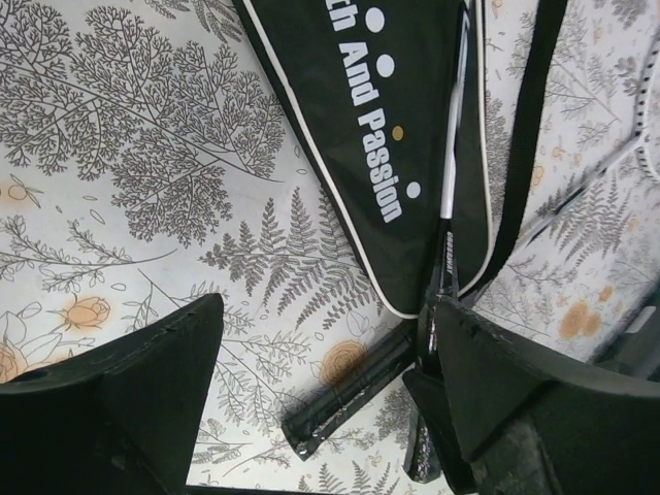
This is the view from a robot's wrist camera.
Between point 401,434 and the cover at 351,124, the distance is 27.6 centimetres.
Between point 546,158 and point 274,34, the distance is 25.4 centimetres.
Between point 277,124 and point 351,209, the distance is 6.5 centimetres.
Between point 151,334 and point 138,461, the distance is 2.9 centimetres.
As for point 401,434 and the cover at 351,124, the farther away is point 401,434.
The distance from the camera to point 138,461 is 8.5 centimetres.
